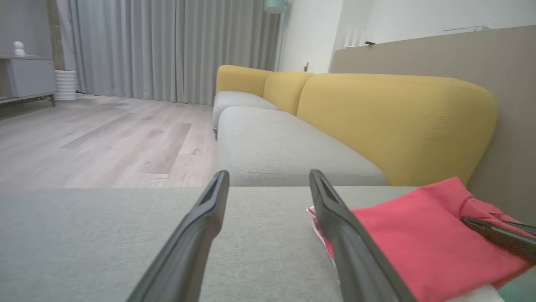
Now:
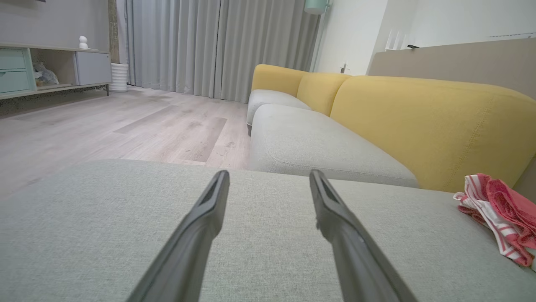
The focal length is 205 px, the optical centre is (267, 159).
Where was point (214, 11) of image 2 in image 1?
[170, 11]
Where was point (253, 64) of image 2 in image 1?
[216, 65]
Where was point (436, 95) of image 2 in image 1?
[396, 90]
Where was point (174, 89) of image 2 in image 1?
[131, 95]
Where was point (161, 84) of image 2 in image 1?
[117, 91]
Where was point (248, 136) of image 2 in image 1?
[215, 140]
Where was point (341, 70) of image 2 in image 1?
[305, 69]
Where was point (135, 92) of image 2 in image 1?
[86, 101]
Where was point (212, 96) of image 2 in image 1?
[174, 100]
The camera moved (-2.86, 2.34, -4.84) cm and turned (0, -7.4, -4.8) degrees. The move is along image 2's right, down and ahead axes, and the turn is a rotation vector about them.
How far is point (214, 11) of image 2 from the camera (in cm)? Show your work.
Match in image 1: (170, 11)
Lens distortion: too large to triangulate
Estimated depth ≈ 304.8 cm
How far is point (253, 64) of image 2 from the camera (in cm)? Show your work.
Match in image 1: (216, 65)
Lens distortion: small
With the camera's turn undone = (216, 65) rotated by (0, 7.4, 4.8) degrees = (251, 64)
Shift in x = 251 − 253 = -2 px, too small to triangulate
Estimated depth ≈ 339.7 cm
